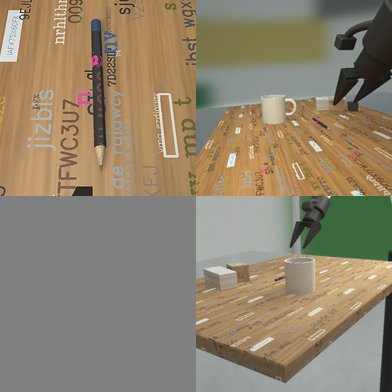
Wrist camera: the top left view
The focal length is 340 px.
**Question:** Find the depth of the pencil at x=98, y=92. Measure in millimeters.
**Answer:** About 227 millimeters from the camera.

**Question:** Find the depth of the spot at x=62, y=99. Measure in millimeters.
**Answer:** About 232 millimeters from the camera.

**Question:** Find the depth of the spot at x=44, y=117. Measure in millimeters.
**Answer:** About 225 millimeters from the camera.

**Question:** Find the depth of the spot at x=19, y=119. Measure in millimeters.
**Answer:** About 224 millimeters from the camera.

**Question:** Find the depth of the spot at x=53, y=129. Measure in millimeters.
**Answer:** About 221 millimeters from the camera.

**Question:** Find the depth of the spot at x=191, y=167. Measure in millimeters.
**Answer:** About 208 millimeters from the camera.

